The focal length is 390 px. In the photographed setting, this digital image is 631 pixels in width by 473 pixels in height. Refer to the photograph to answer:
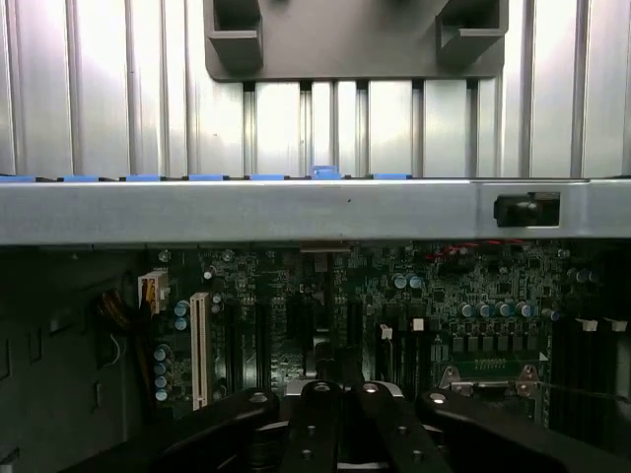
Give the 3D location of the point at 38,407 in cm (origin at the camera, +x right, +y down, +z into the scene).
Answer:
(-11.2, 6.8, 15.7)

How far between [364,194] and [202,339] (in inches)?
7.10

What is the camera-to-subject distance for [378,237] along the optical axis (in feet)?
0.357

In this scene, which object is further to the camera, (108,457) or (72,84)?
(72,84)

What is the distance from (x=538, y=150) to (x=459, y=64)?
0.084 meters

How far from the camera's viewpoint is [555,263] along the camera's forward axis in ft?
0.866

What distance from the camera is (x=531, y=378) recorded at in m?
0.268

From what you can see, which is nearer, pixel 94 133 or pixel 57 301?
pixel 57 301

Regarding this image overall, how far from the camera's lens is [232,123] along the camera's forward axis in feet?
0.886

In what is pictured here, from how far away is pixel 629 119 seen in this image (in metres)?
0.279

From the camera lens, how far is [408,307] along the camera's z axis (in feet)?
0.851

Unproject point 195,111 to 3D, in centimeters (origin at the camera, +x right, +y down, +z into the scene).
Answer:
(-8.2, -9.0, 26.9)

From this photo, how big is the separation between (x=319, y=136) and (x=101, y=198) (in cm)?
19.0

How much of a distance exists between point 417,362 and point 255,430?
189mm

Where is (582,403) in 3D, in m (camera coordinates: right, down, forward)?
(0.188, 0.114, 0.269)

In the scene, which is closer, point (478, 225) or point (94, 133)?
point (478, 225)

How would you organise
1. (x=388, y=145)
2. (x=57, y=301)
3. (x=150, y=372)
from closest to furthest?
(x=57, y=301)
(x=150, y=372)
(x=388, y=145)

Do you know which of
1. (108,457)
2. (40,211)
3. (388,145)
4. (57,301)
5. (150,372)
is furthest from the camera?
(388,145)

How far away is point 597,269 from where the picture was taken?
10.45 inches

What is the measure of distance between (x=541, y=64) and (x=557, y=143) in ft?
0.189

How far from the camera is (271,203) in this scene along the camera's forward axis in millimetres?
107

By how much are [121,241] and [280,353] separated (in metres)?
0.174

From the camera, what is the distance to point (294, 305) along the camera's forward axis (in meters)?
0.257
